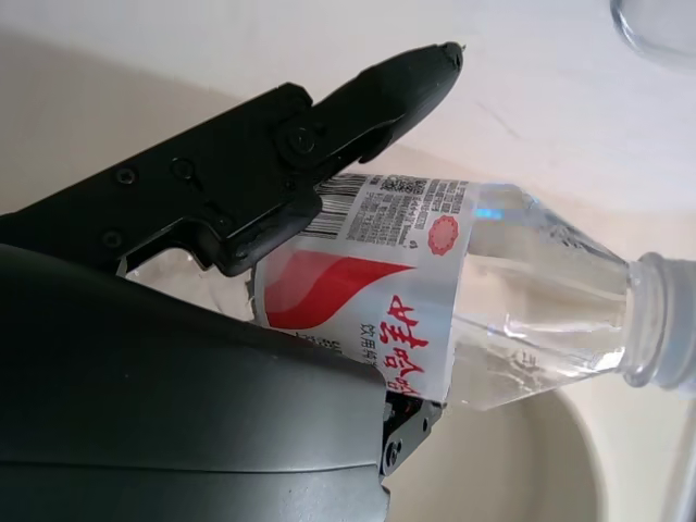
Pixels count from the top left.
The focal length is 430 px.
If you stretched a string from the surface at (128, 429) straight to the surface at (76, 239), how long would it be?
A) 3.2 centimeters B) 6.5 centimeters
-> A
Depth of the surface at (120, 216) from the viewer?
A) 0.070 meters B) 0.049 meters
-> A
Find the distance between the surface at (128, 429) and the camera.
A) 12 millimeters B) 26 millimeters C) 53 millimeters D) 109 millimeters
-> C
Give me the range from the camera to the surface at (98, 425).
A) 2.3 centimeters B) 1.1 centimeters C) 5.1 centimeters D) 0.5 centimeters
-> C
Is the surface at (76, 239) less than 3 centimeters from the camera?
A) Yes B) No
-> B
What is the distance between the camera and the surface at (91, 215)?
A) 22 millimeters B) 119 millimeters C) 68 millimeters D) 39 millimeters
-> C
